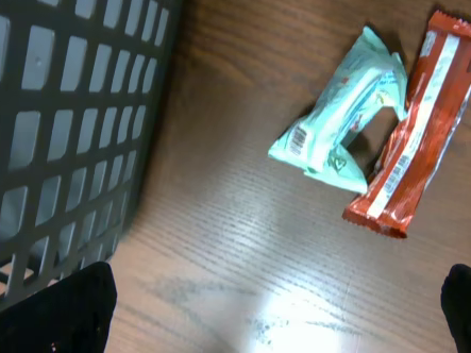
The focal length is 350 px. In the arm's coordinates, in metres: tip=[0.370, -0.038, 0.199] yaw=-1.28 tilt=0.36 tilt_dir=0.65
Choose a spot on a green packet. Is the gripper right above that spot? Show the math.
Green packet: at (366, 85)
Spot straight below the gripper: (306, 172)
Gap right in the picture ≈ 0.042 m
Gap up in the picture ≈ 0.069 m
Picture right, in the arm's axes = (cos(yaw), sin(yaw)) = (cos(-1.28), sin(-1.28)) = (0.287, -0.958)
Picture up, in the arm's axes = (-sin(yaw), cos(yaw)) = (0.958, 0.287)
Move = gap right * picture right + gap up * picture up = 0.042 * (0.287, -0.958) + 0.069 * (0.958, 0.287) = (0.078, -0.020) m
Target = tip + move = (0.370, -0.038) + (0.078, -0.020) = (0.448, -0.058) m
Length of the move = sqrt(0.078^2 + (-0.020)^2) = 0.081 m
Lined up (within 0.02 m)? 0.081 >= 0.02, so no
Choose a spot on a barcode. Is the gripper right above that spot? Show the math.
Barcode: at (300, 134)
Spot straight below the gripper: (306, 172)
Gap right in the picture ≈ -0.003 m
Gap up in the picture ≈ 0.034 m
Picture right, in the arm's axes = (cos(yaw), sin(yaw)) = (cos(-1.28), sin(-1.28)) = (0.287, -0.958)
Picture up, in the arm's axes = (-sin(yaw), cos(yaw)) = (0.958, 0.287)
Move = gap right * picture right + gap up * picture up = -0.003 * (0.287, -0.958) + 0.034 * (0.958, 0.287) = (0.032, 0.013) m
Target = tip + move = (0.370, -0.038) + (0.032, 0.013) = (0.402, -0.025) m
Length of the move = sqrt(0.032^2 + 0.013^2) = 0.035 m
Lined up (within 0.02 m)? 0.035 >= 0.02, so no
